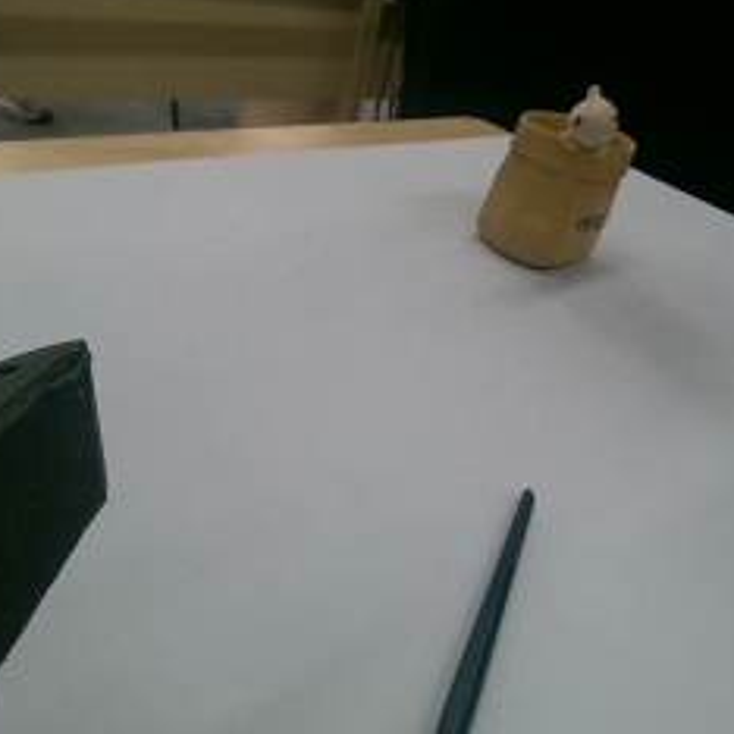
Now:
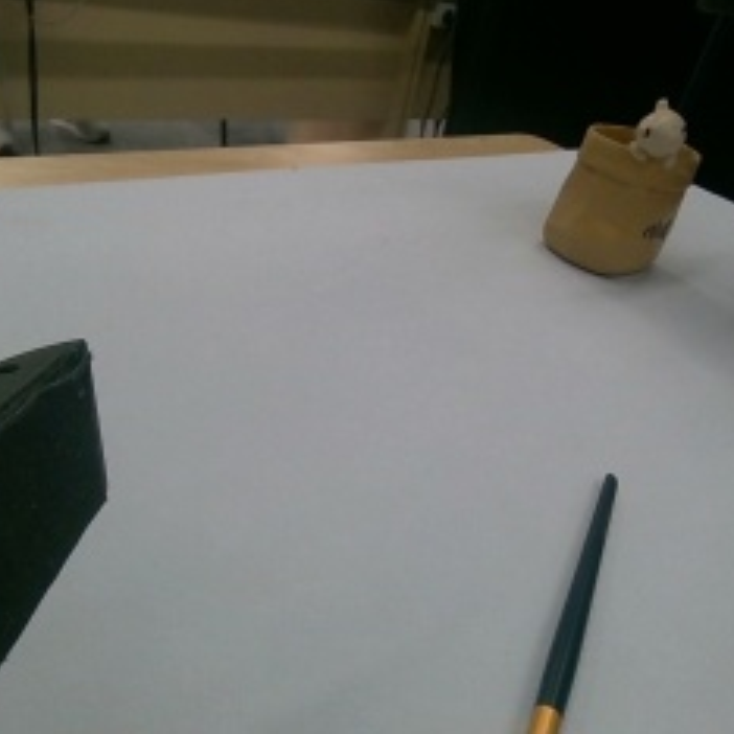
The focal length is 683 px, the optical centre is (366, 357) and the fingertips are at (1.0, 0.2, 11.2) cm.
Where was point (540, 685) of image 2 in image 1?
[448, 693]
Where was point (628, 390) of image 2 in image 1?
[556, 392]
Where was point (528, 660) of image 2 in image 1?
[441, 668]
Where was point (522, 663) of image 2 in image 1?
[436, 670]
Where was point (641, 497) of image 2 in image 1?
[562, 509]
